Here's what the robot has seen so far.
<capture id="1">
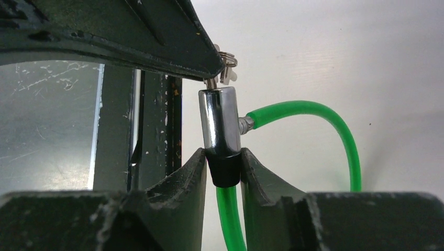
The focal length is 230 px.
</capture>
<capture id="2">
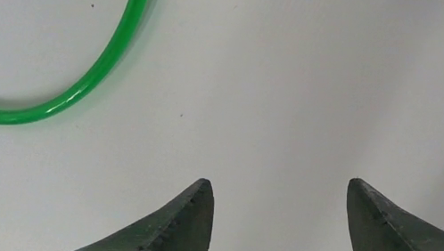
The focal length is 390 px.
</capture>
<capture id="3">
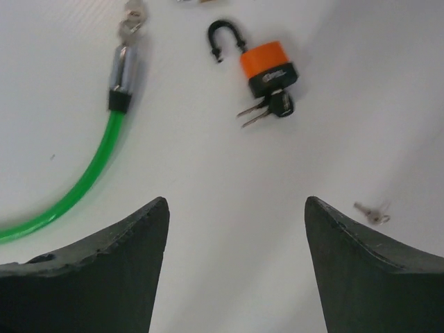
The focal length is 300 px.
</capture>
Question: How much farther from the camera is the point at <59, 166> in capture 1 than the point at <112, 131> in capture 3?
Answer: 82 mm.

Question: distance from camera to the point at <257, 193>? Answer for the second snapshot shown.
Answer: 282 mm.

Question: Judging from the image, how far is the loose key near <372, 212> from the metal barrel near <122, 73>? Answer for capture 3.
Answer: 285 mm.

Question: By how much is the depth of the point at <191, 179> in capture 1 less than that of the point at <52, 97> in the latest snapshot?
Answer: 192 mm.

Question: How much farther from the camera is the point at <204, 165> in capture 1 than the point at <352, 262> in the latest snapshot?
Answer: 40 mm.

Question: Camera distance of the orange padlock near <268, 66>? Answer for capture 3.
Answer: 273 mm.

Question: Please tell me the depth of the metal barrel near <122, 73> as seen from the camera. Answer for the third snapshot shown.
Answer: 272 mm.

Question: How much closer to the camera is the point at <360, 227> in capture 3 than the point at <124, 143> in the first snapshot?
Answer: 251 mm.

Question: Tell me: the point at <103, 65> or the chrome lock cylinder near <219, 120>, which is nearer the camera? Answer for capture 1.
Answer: The chrome lock cylinder near <219, 120>.

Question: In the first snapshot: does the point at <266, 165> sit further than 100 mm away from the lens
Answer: Yes.

